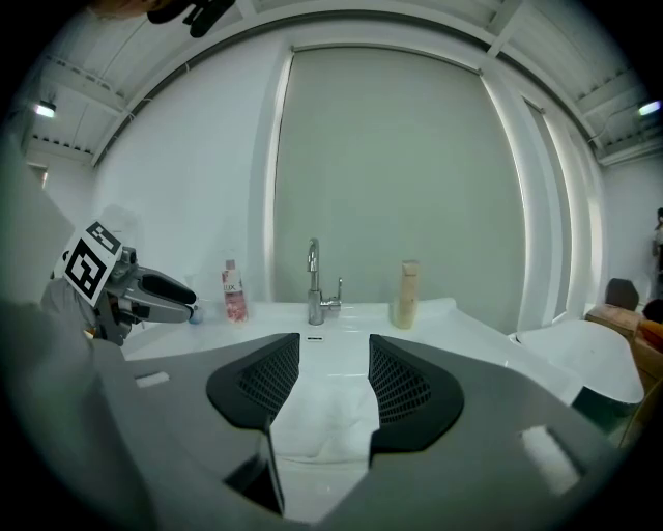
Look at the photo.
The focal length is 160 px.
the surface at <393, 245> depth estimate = 25.5 inches
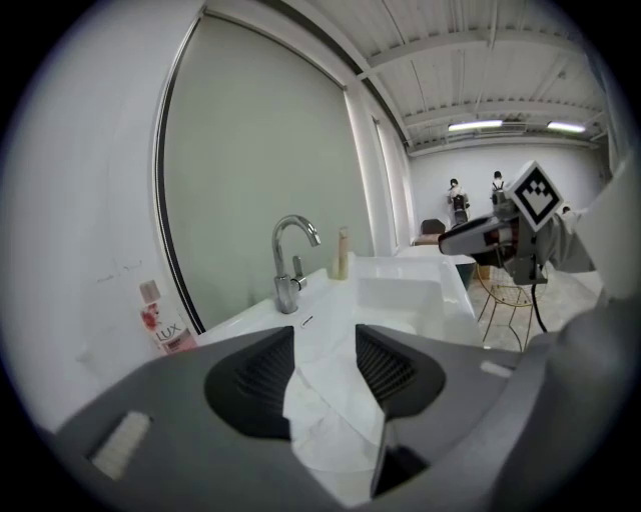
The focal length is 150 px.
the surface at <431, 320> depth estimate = 14.4 inches
